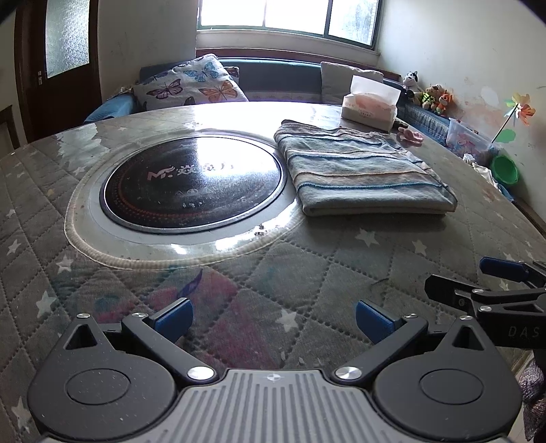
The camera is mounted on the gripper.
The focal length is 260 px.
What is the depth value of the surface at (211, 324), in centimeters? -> about 15.1 cm
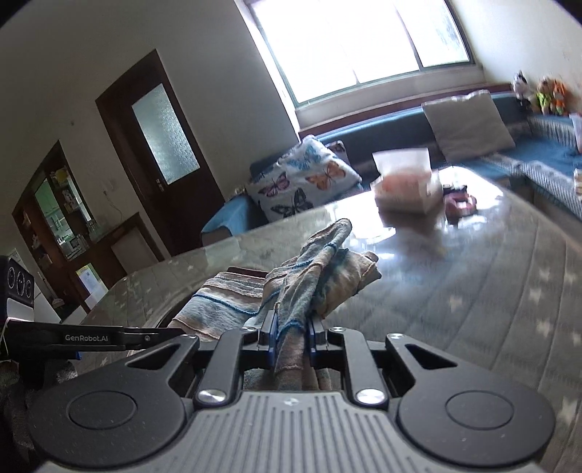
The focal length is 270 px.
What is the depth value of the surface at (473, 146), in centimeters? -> about 139.3 cm
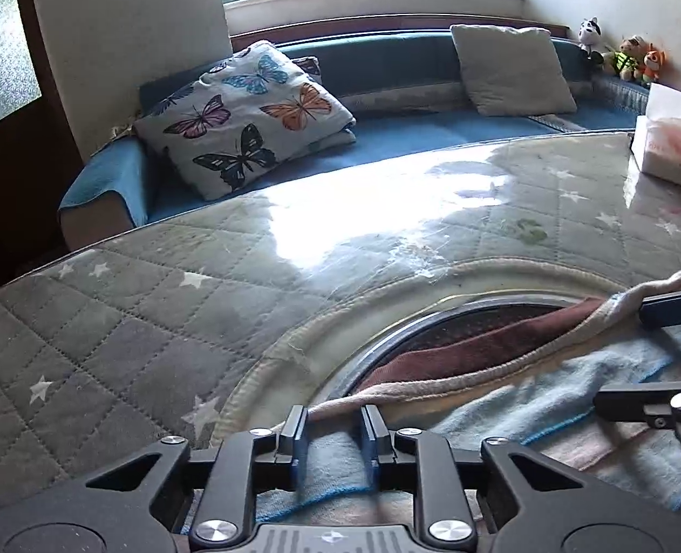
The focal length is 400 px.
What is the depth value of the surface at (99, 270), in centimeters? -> about 30.5 cm
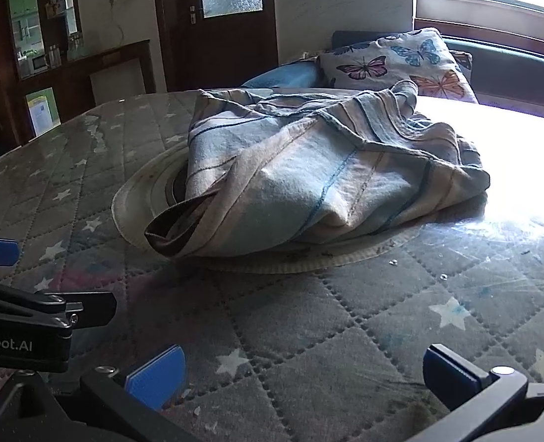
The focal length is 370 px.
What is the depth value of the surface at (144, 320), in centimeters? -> about 19.0 cm
